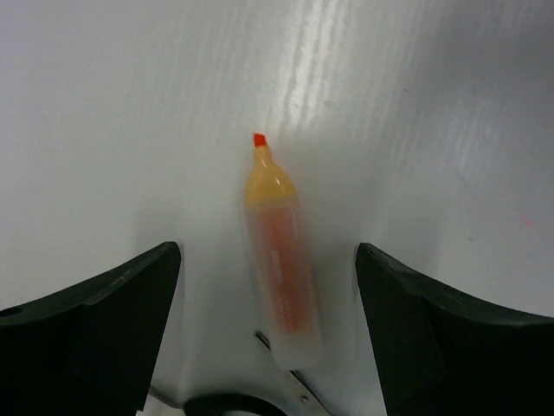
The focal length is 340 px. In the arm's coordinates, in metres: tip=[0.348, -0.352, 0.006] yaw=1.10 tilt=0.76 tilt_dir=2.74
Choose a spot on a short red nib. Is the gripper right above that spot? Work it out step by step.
Short red nib: at (260, 140)
Going straight down, the gripper lands at: (266, 249)
Error right in the picture ~ -0.001 m
Error up in the picture ~ 0.047 m
Picture right, in the arm's axes = (cos(yaw), sin(yaw)) = (cos(1.10), sin(1.10)) = (0.454, 0.891)
Picture up, in the arm's axes = (-sin(yaw), cos(yaw)) = (-0.891, 0.454)
Move = error right * picture right + error up * picture up = -0.001 * (0.454, 0.891) + 0.047 * (-0.891, 0.454) = (-0.042, 0.020) m
Goal = tip + move = (0.348, -0.352) + (-0.042, 0.020) = (0.306, -0.332) m
Length of the move = sqrt((-0.042)**2 + 0.020**2) = 0.047 m
Lined up (within 0.02 m)? 0.047 >= 0.02, so no
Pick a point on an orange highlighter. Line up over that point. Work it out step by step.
Orange highlighter: at (278, 240)
Going straight down, the gripper lands at: (266, 249)
Error right in the picture ~ 0.007 m
Error up in the picture ~ 0.005 m
Picture right, in the arm's axes = (cos(yaw), sin(yaw)) = (cos(1.10), sin(1.10)) = (0.454, 0.891)
Picture up, in the arm's axes = (-sin(yaw), cos(yaw)) = (-0.891, 0.454)
Move = error right * picture right + error up * picture up = 0.007 * (0.454, 0.891) + 0.005 * (-0.891, 0.454) = (-0.001, 0.009) m
Goal = tip + move = (0.348, -0.352) + (-0.001, 0.009) = (0.347, -0.343) m
Length of the move = sqrt((-0.001)**2 + 0.009**2) = 0.009 m
Lined up before moving (within 0.02 m)? 0.009 < 0.02, so yes
